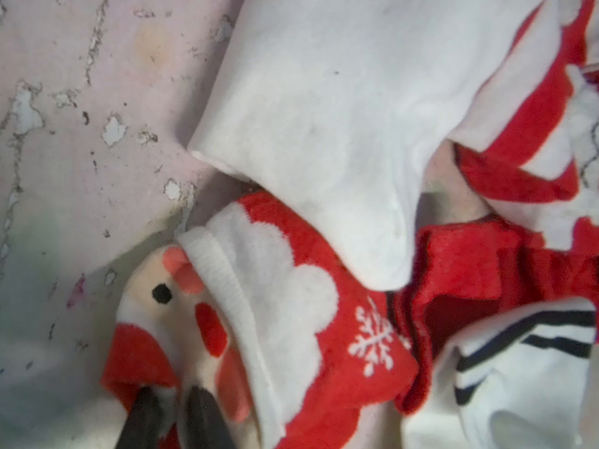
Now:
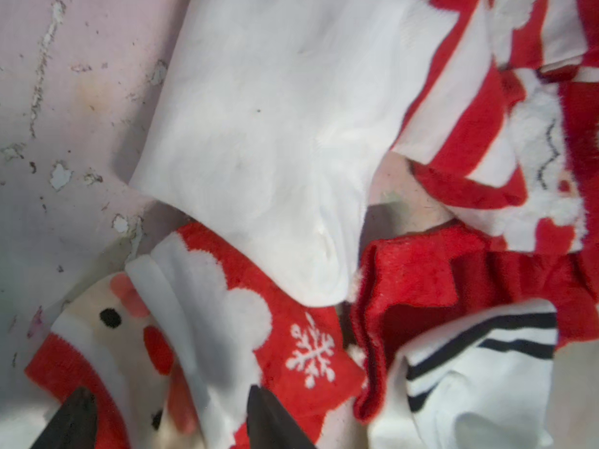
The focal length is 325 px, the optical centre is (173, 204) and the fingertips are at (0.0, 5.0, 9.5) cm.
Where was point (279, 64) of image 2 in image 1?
[362, 23]
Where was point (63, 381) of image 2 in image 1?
[111, 360]
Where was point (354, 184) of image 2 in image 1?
[415, 165]
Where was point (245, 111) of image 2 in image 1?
[322, 72]
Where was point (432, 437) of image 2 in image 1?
[474, 433]
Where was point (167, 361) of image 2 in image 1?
[219, 342]
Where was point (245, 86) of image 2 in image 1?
[323, 45]
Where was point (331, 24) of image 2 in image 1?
out of view
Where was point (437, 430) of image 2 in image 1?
[477, 426]
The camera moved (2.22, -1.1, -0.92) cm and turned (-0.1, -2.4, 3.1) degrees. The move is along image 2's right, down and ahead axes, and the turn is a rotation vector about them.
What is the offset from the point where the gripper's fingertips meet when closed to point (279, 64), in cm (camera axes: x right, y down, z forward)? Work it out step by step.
Same point in image 1: (362, 23)
Lens distortion: small
Without the rotation = (362, 23) rotated by (0.1, 2.4, -3.1) degrees = (370, 7)
Shift in x = 370 - 279 = 91 px
Pixels from centre = 370 - 173 = 197 px
Depth = (focal length * move right - pixels from centre * move ahead) / shift = (325 * 2.22 - 197 * (-0.92)) / 91 = (721.5 - (-181.24)) / 91 = 902.74 / 91 = 9.9 cm
Right of the camera ~ 3.2 cm
Down from the camera ~ -4.0 cm
Offset = (right, down, depth) - fingertips = (3.2, -4.0, 9.9) - (0.0, 5.0, 9.5) = (3.2, -9.0, 0.4) cm
Between the fingers? no
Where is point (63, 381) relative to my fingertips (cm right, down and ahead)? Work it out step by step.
Same point in image 1: (111, 360)
Lens distortion: small
Without the rotation = (111, 360) rotated by (0.1, 2.4, -3.1) degrees = (133, 361)
Shift in x = 133 - 63 = 70 px
Pixels from centre = 133 - 173 = -40 px
Depth = (focal length * move right - pixels from centre * move ahead) / shift = (325 * 2.22 - (-40) * (-0.92)) / 70 = (721.5 - 36.8) / 70 = 684.7 / 70 = 9.8 cm
Right of the camera ~ -3.3 cm
Down from the camera ~ 4.9 cm
Offset = (right, down, depth) - fingertips = (-3.3, 4.9, 9.8) - (0.0, 5.0, 9.5) = (-3.3, -0.1, 0.3) cm
Between the fingers? maybe
